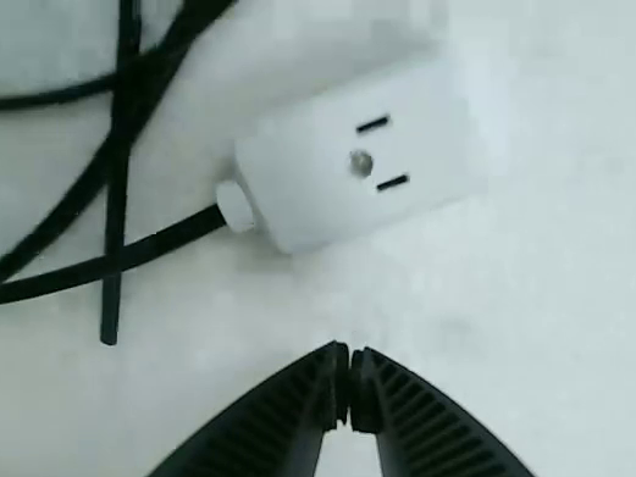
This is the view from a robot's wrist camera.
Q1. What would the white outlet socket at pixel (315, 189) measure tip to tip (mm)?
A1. About 51 millimetres.

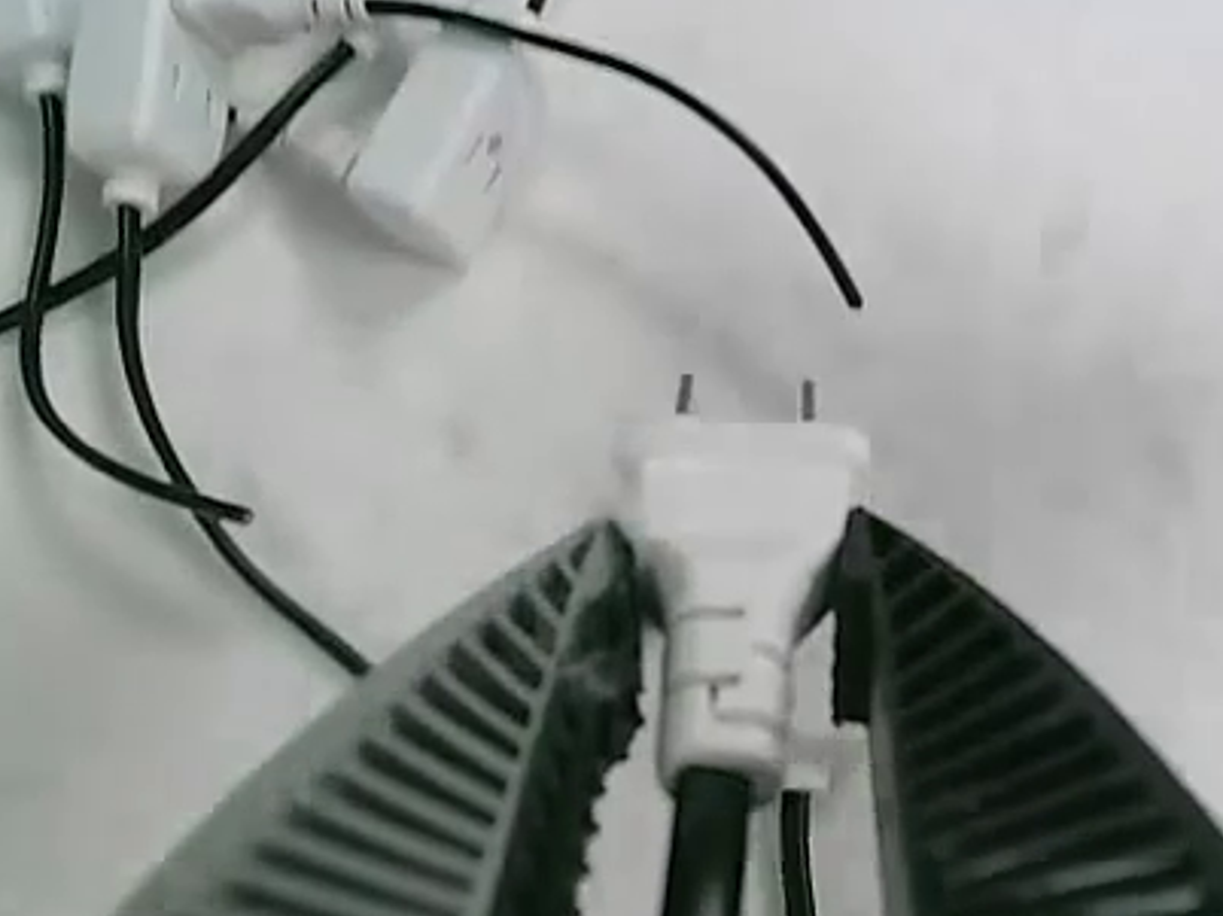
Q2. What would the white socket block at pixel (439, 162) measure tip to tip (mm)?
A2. About 45 millimetres.

